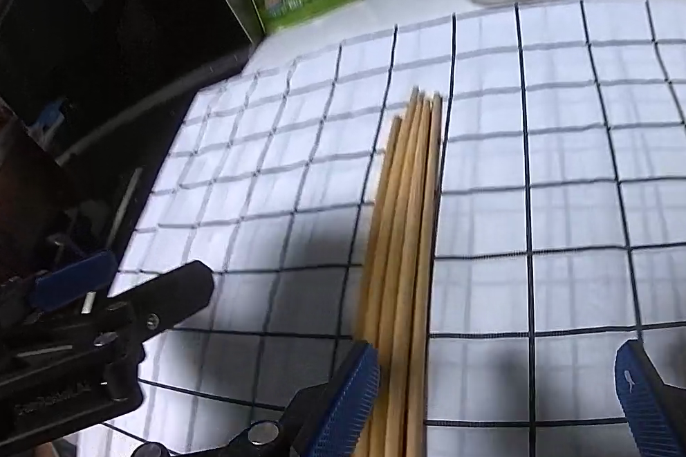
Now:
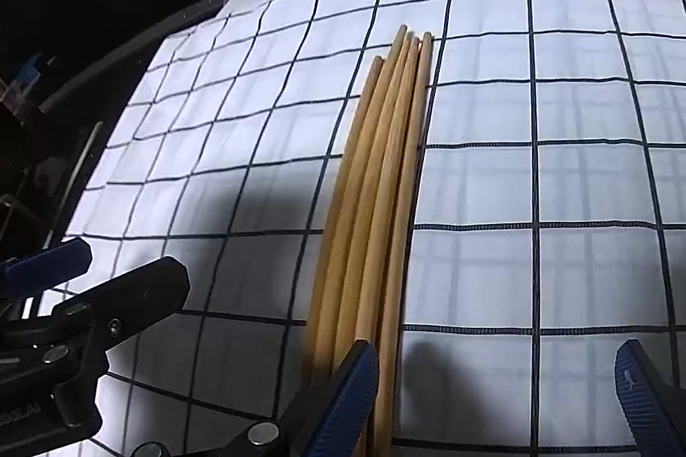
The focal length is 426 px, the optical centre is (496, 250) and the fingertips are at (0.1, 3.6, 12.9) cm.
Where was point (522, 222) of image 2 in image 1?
[519, 251]
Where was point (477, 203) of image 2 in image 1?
[483, 238]
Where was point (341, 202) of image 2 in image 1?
[376, 241]
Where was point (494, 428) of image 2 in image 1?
[501, 409]
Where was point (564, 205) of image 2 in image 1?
[552, 236]
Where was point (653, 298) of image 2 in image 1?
[623, 305]
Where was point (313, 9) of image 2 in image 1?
[335, 70]
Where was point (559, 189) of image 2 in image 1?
[548, 223]
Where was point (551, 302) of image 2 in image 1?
[543, 311]
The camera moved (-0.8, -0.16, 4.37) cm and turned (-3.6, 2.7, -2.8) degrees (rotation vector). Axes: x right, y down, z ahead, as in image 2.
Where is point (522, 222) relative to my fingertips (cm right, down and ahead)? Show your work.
Match in image 1: (519, 251)
Lens distortion: small
Without the rotation = (519, 251) rotated by (3.6, -2.7, 2.8) degrees = (500, 225)
Disparity in x = 500 − 522 = -22 px
Pixels from centre = 500 − 496 = 4 px
Depth = (focal length × move right − pixels from centre × move ahead) ÷ disparity = (426 × (-0.8) − 4 × 4.37) ÷ (-22) = (-340.8 − 17.48) ÷ (-22) = -358.28 ÷ (-22) = 16.3 cm
Right of the camera = (x − centre x) × depth ÷ focal length = (522 − 496) × 16.3 ÷ 426 = 1.0 cm
Down from the camera = (y − centre y) × depth ÷ focal length = (222 − 250) × 16.3 ÷ 426 = -1.1 cm
Offset = (right, down, depth) − fingertips = (1.0, -1.1, 16.3) − (0.1, 3.6, 12.9) = (0.9, -4.7, 3.4) cm
If I closed now, would that point be between the fingertips? no
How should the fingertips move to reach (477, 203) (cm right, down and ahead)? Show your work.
Match in image 1: (483, 238)
Lens distortion: small
Without the rotation = (483, 238) rotated by (3.6, -2.7, 2.8) degrees = (464, 210)
Disparity in x = 464 − 477 = -13 px
Pixels from centre = 464 − 496 = -32 px
Depth = (focal length × move right − pixels from centre × move ahead) ÷ disparity = (426 × (-0.8) − (-32) × 4.37) ÷ (-13) = (-340.8 − (-139.84)) ÷ (-13) = -200.96 ÷ (-13) = 15.5 cm
Right of the camera = (x − centre x) × depth ÷ focal length = (477 − 496) × 15.5 ÷ 426 = -0.7 cm
Down from the camera = (y − centre y) × depth ÷ focal length = (203 − 250) × 15.5 ÷ 426 = -1.7 cm
Offset = (right, down, depth) − fingertips = (-0.7, -1.7, 15.5) − (0.1, 3.6, 12.9) = (-0.8, -5.3, 2.6) cm
If I closed now, would that point be between the fingertips? no
